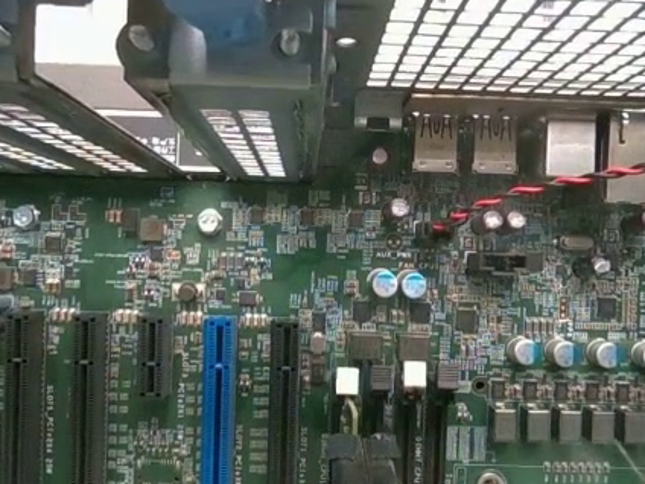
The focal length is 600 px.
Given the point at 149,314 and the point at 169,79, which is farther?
the point at 149,314

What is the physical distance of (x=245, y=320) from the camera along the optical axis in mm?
192

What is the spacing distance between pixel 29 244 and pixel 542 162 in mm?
159

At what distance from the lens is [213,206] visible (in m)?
0.193

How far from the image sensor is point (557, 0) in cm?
10.2

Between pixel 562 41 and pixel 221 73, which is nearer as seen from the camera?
pixel 221 73

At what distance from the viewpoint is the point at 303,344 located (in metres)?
0.192

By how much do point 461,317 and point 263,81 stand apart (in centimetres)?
13.0

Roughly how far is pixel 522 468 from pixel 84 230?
16.1 centimetres

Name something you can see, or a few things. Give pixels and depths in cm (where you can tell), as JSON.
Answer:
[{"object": "motherboard", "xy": [294, 261], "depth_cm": 19.3}, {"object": "red-black wire", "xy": [630, 171]}]

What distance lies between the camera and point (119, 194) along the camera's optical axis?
19.2 centimetres

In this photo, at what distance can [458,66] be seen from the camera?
140mm

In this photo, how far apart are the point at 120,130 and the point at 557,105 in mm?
113

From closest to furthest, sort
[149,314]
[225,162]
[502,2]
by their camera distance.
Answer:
1. [502,2]
2. [225,162]
3. [149,314]

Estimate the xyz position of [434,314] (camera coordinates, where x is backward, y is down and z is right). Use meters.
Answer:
(-0.193, 0.023, 0.036)

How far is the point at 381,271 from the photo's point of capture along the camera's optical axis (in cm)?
18.7

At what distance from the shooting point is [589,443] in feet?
0.634

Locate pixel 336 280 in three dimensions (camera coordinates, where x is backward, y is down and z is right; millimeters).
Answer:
(-193, 13, 5)
